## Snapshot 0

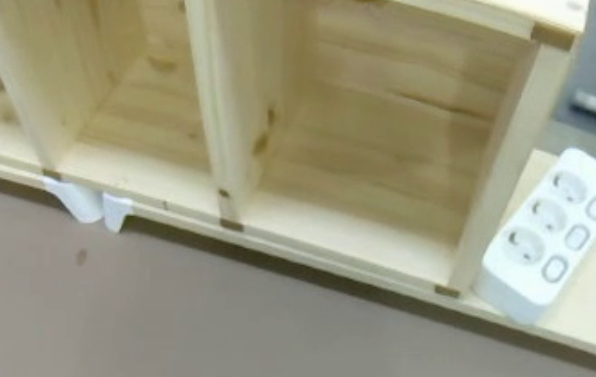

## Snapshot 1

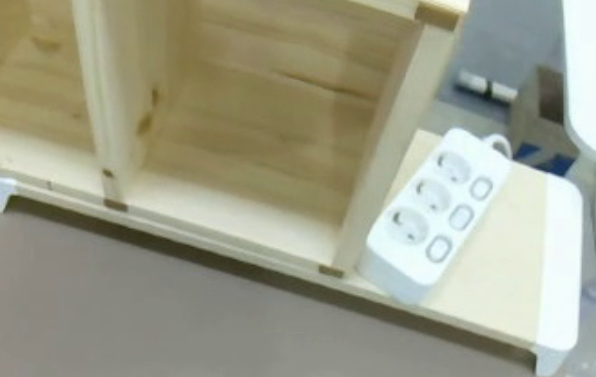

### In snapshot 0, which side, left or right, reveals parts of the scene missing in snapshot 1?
left

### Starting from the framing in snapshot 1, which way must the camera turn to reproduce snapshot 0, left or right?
left

